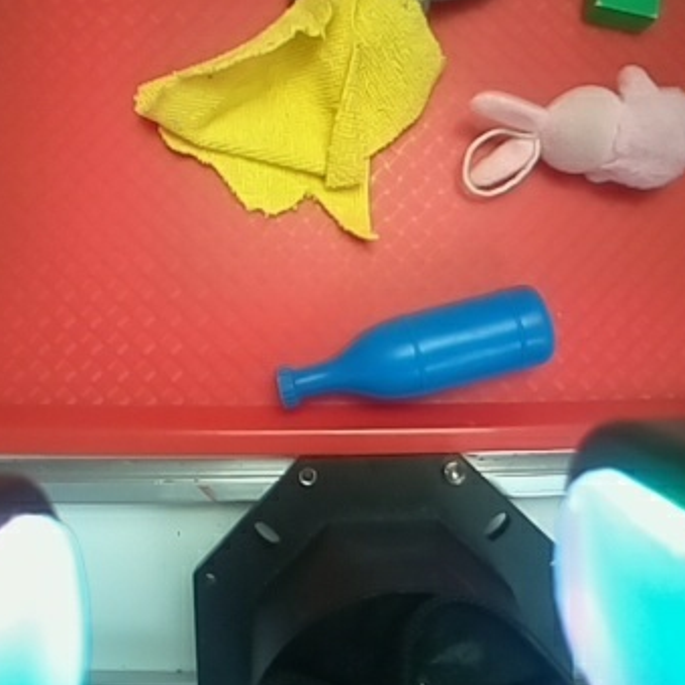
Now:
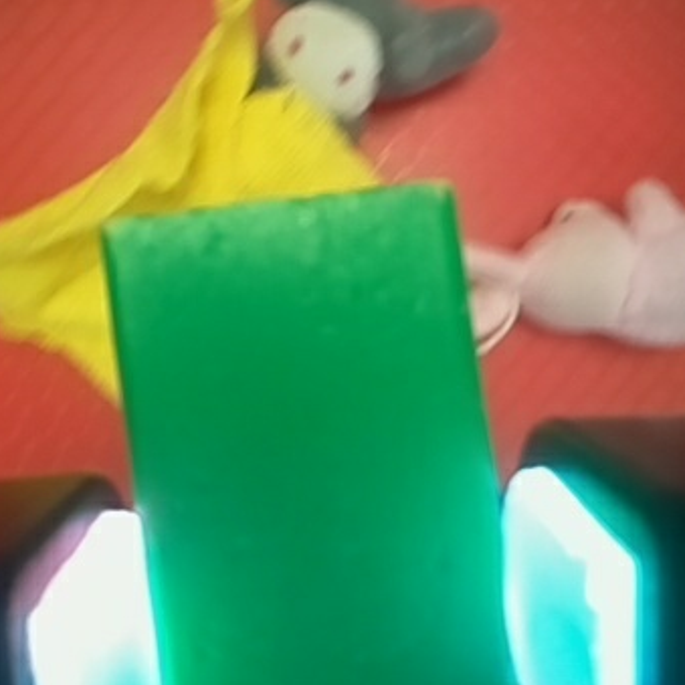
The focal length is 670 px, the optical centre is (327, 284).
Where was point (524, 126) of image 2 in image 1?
[548, 38]
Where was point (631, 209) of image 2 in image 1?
[620, 81]
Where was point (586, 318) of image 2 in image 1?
[588, 154]
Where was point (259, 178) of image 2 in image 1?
[370, 39]
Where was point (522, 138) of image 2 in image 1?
[547, 46]
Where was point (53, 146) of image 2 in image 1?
[217, 27]
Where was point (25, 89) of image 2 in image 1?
out of view
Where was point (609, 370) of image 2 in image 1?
[604, 215]
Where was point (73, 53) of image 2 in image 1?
out of view
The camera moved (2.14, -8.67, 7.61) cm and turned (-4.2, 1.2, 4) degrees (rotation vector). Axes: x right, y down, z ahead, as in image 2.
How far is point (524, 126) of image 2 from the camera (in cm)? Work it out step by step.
Same point in image 1: (548, 38)
Lens distortion: small
Corrected for the turn = (548, 38) rotated by (4.2, -1.2, -4) degrees = (519, -32)
Parallax in y = -32 - 126 = -158 px
Pixels from centre = -32 - 284 = -316 px
Depth = (focal length * move down - pixels from centre * move ahead) / parallax = (670 * (-8.67) - (-316) * 7.61) / (-158) = (-5808.9 - (-2404.76)) / (-158) = -3404.14 / (-158) = 21.5 cm
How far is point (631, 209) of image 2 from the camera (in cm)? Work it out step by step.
Same point in image 1: (620, 81)
Lens distortion: small
Corrected for the turn = (620, 81) rotated by (4.2, -1.2, -4) degrees = (594, 8)
Parallax in y = 8 - 209 = -201 px
Pixels from centre = 8 - 284 = -276 px
Depth = (focal length * move down - pixels from centre * move ahead) / parallax = (670 * (-8.67) - (-276) * 7.61) / (-201) = (-5808.9 - (-2100.36)) / (-201) = -3708.54 / (-201) = 18.5 cm
